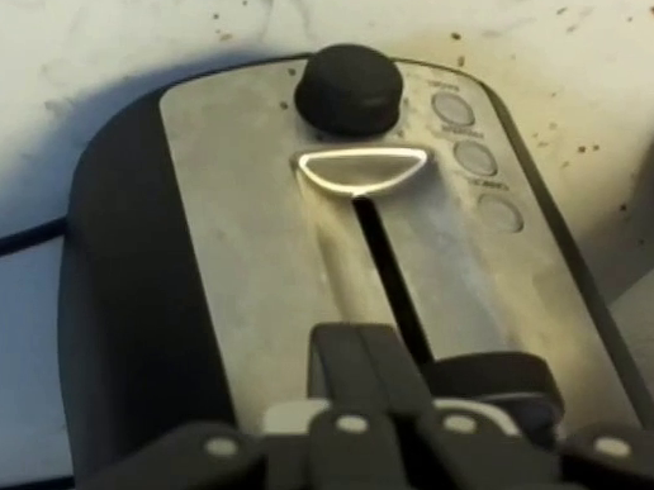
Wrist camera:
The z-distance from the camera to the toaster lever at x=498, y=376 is 8.0 inches.
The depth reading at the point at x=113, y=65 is 11.1 inches.
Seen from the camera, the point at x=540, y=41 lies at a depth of 12.6 inches.
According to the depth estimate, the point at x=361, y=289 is 9.2 inches from the camera.
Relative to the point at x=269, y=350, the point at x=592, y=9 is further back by 4.0 inches.
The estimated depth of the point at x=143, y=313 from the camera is 9.2 inches.
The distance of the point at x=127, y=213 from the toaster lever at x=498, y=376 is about 4.3 inches.
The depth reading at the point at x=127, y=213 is 9.9 inches.
